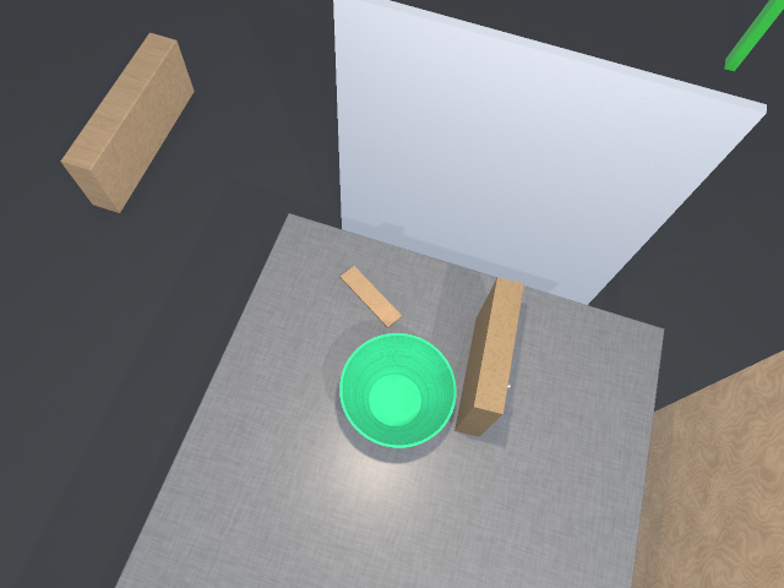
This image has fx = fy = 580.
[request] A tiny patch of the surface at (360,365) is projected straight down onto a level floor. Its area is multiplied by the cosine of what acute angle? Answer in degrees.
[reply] 61
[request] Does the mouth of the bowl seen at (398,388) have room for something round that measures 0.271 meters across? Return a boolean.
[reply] false
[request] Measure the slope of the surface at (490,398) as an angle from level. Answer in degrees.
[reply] 0
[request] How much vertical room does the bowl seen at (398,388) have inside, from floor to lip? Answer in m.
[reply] 0.078
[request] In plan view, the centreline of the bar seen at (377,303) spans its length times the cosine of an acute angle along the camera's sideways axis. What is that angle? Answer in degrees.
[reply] 48
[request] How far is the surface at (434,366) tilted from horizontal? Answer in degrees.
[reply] 62
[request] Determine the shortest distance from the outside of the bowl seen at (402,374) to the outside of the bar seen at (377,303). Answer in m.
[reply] 0.072
